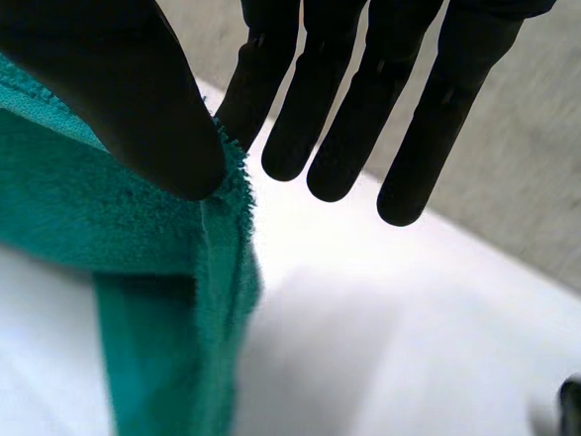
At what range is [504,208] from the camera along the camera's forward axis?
1.812 ft

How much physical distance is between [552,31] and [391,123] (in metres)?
0.221

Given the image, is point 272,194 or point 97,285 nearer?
point 97,285

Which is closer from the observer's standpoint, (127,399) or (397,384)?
(127,399)

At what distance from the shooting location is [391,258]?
16.34 inches

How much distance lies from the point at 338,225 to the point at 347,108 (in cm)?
31.5

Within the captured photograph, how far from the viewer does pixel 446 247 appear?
50.0 cm

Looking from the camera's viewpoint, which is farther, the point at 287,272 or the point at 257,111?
the point at 287,272

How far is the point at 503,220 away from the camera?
1.824ft

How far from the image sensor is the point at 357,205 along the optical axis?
51.8 centimetres

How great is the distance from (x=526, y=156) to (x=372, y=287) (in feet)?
1.076

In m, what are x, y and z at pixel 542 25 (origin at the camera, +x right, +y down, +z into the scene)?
(0.307, -0.235, 0.476)

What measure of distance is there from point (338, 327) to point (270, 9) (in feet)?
0.744

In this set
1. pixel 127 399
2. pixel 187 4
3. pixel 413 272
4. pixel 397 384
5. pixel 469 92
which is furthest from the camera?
pixel 187 4

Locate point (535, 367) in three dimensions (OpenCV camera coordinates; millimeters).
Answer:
(212, 129, 342)

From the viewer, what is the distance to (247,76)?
5.27 inches

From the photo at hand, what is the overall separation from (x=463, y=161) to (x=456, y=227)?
0.318 feet

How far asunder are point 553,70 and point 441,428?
0.455 metres

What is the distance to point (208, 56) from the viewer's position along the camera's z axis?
72.9cm

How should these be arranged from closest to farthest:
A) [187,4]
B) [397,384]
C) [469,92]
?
[469,92], [397,384], [187,4]

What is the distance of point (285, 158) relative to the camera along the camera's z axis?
13.9 centimetres

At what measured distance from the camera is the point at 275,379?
23.6 cm

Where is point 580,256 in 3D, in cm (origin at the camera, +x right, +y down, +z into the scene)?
(38.5, 5.0, 52.5)
